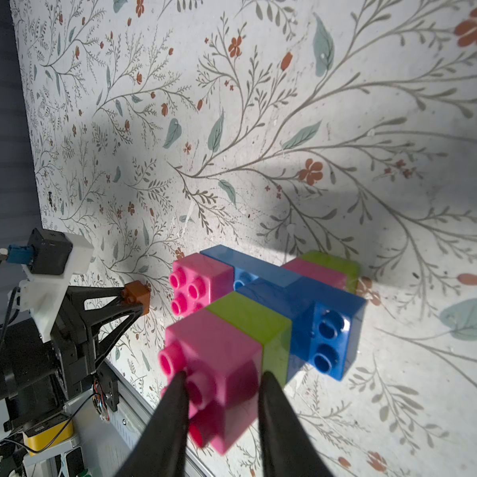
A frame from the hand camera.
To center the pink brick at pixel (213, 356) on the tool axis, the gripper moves 5 mm to the left and 16 mm up.
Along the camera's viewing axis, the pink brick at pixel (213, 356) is 87 mm out.
